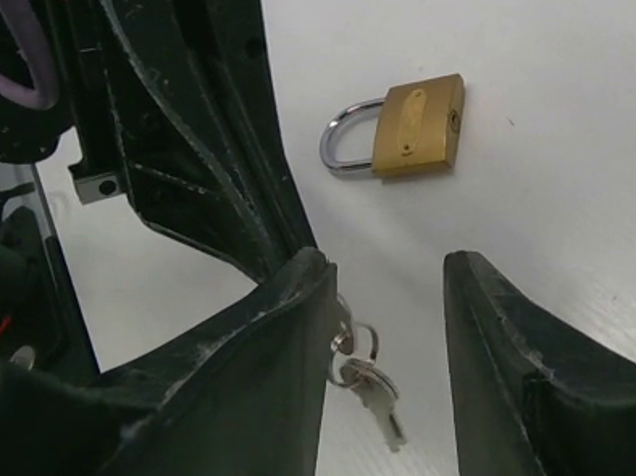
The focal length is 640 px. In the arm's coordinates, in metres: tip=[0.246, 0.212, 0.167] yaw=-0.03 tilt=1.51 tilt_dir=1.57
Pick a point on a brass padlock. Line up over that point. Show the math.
Brass padlock: at (422, 113)
Spot straight below the gripper: (571, 429)
Offset right in the image ≈ -0.057 m
Offset up in the image ≈ 0.188 m
Image right, in the arm's axes = (cos(yaw), sin(yaw)) = (cos(-0.03), sin(-0.03)) = (1.000, -0.030)
Image up, in the arm's axes = (-sin(yaw), cos(yaw)) = (0.030, 1.000)
Move = offset right × image right + offset up × image up = -0.057 × (1.000, -0.030) + 0.188 × (0.030, 1.000) = (-0.051, 0.190) m
Target = tip + move = (0.246, 0.212) + (-0.051, 0.190) = (0.195, 0.402) m
Length of the move = √((-0.051)² + 0.190²) = 0.197 m
Lined up before the move (within 0.02 m)? 0.197 ≥ 0.02, so no
